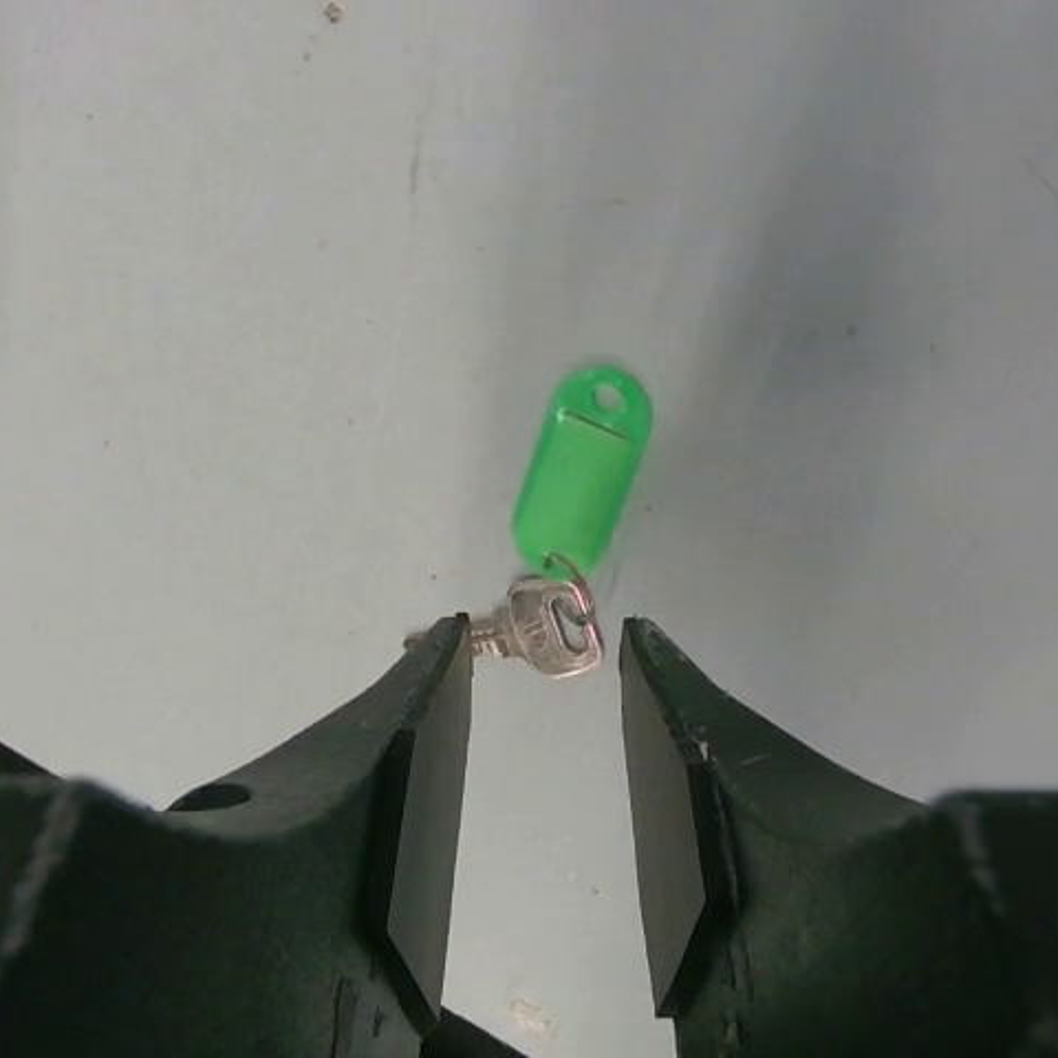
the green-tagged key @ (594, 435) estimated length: 2 in
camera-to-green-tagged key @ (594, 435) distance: 7 in
